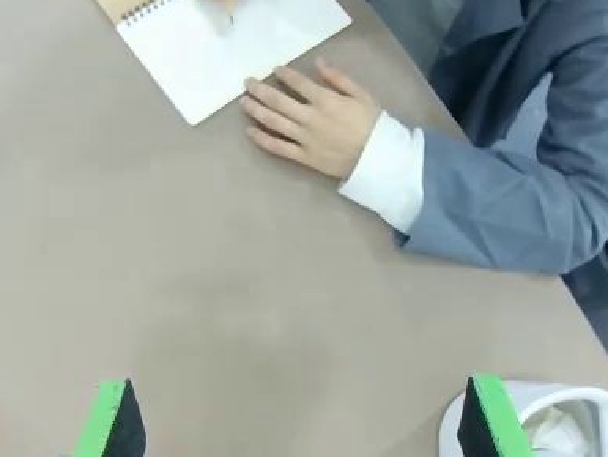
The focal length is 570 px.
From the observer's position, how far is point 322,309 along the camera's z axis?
0.532 metres

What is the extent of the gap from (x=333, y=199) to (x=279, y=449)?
0.243 m

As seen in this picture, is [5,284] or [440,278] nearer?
[5,284]

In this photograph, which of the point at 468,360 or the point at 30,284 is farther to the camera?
the point at 468,360

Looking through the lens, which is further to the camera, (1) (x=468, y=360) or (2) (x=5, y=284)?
(1) (x=468, y=360)

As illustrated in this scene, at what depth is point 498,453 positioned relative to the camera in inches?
4.03

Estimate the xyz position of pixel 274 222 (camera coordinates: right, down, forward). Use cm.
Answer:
(-2.8, -0.5, 54.1)

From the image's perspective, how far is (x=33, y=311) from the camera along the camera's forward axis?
0.492 meters

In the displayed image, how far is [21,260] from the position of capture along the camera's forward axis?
0.499 meters

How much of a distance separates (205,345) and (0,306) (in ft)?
0.663

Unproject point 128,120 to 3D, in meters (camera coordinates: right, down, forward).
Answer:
(-0.173, -0.106, 0.539)

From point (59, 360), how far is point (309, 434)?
0.243 m

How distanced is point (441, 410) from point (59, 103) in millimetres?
487

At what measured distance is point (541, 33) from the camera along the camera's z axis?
534mm

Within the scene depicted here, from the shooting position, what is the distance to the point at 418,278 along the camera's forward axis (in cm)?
55.1

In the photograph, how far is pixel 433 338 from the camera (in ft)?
1.778

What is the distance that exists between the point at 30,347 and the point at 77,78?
0.875ft

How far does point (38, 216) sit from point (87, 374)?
15.5 cm

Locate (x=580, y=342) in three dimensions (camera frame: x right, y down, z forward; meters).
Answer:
(0.300, 0.123, 0.565)

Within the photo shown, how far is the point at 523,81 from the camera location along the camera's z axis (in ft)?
2.016

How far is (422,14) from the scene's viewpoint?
2.377 ft
